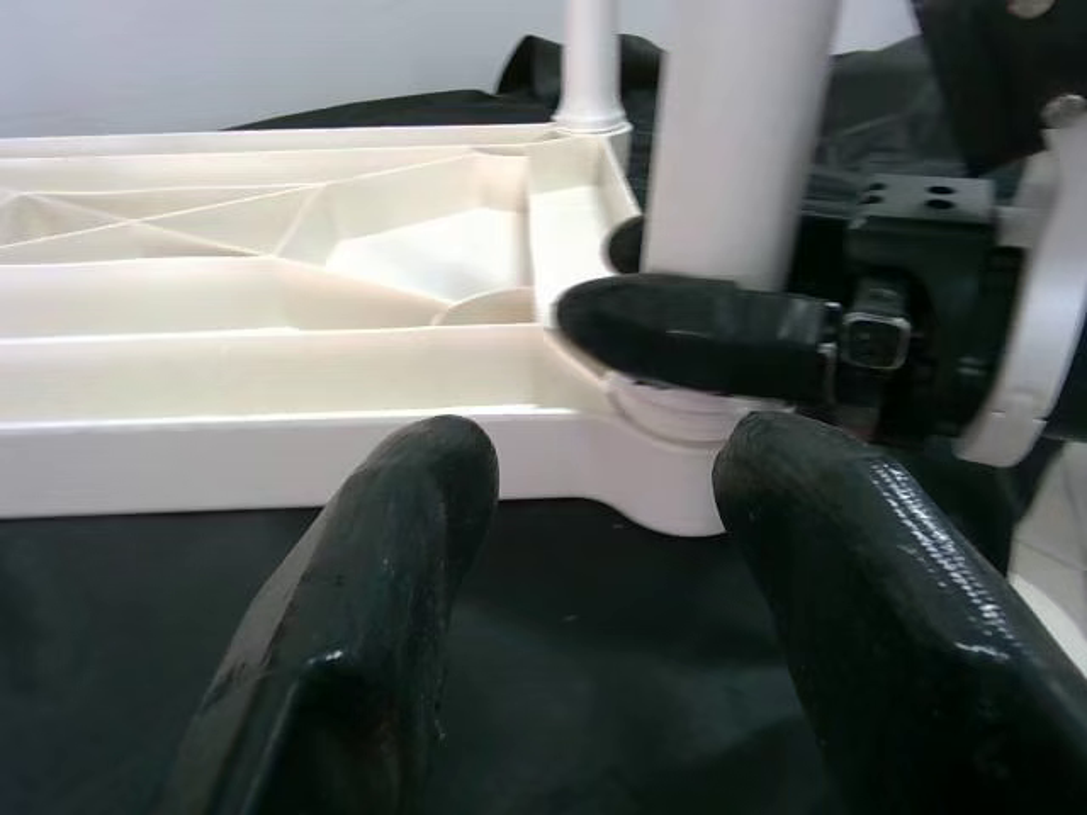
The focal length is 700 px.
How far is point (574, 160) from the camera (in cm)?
32.3
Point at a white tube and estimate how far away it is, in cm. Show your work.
Position in the image: (749, 63)
Endpoints: (657, 127), (812, 146)
Size in the image = √((812 − 657)² + (146 − 127)²) = 156 px
Real size ≈ 3.0 cm
Distance from the camera = focal length × real size / size in the image = 700 × 3.0 / 156 = 13.5 cm
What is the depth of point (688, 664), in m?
0.168
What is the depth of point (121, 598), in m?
0.180
